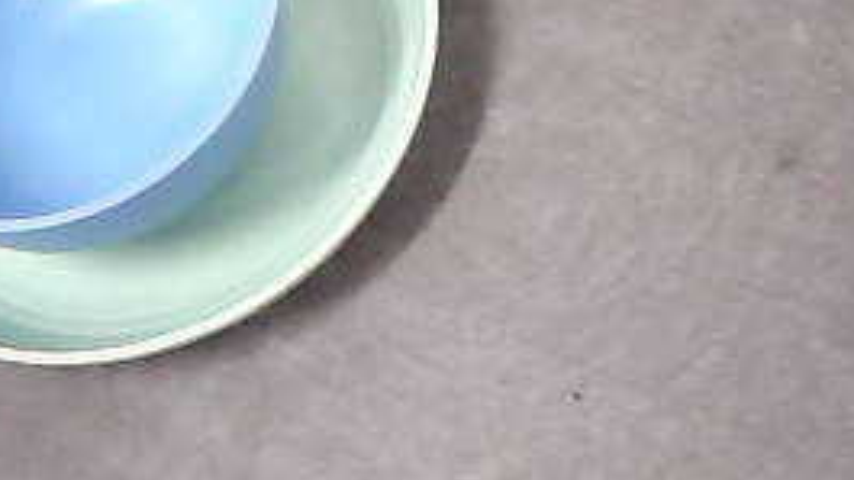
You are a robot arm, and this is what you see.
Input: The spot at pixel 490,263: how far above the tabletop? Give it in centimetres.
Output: approximately 0.0 cm
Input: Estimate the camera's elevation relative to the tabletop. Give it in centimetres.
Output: approximately 37.0 cm
